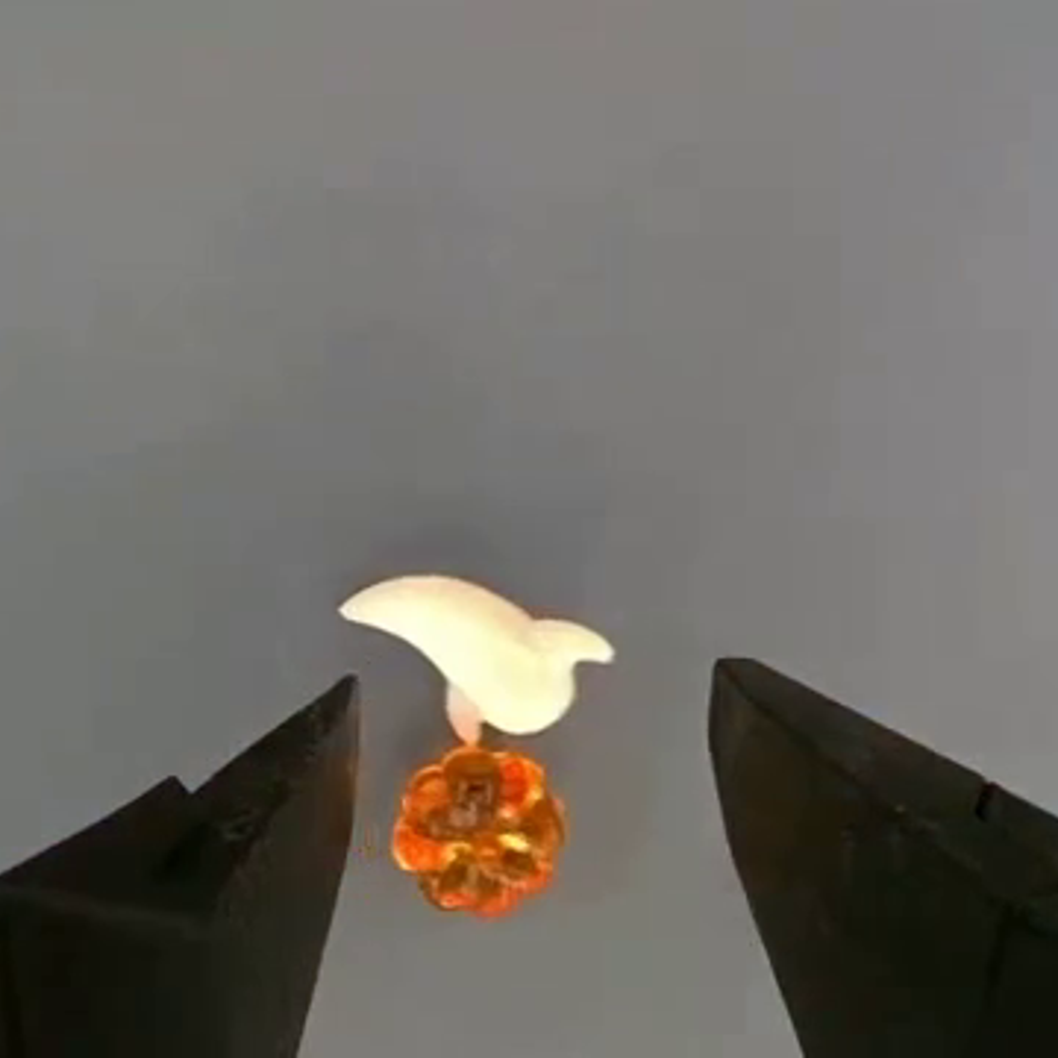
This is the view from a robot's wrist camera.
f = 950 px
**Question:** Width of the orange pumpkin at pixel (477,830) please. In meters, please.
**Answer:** roughly 0.02 meters

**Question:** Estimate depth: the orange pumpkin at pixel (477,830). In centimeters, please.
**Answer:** About 13 centimeters.

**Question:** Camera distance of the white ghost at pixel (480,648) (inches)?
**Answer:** Its depth is about 5 inches.

